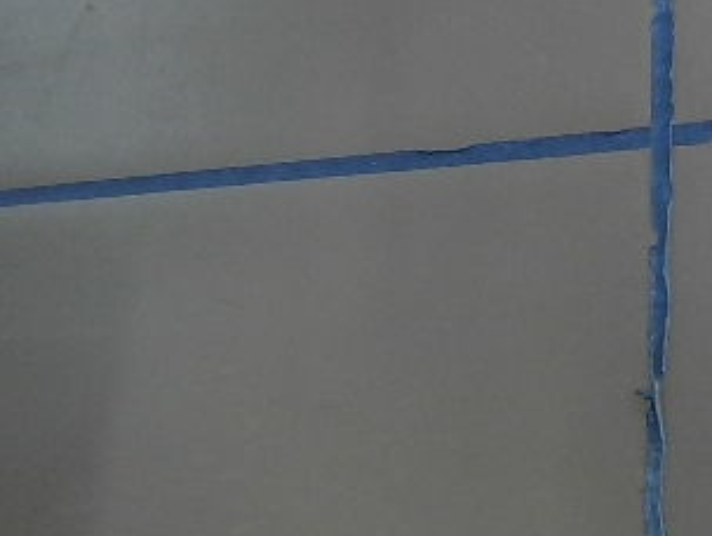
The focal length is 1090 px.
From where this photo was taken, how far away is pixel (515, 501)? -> Around 0.432 meters
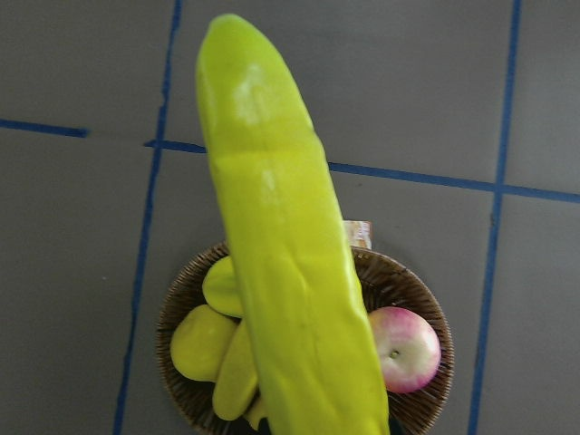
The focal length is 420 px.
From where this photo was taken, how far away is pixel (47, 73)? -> Around 0.514 meters
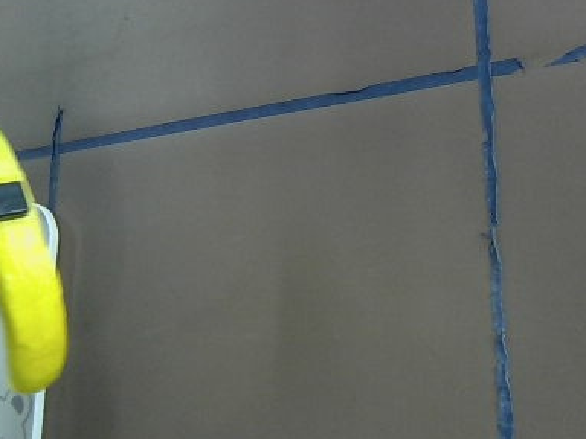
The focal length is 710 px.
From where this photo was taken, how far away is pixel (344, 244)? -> Around 0.494 meters
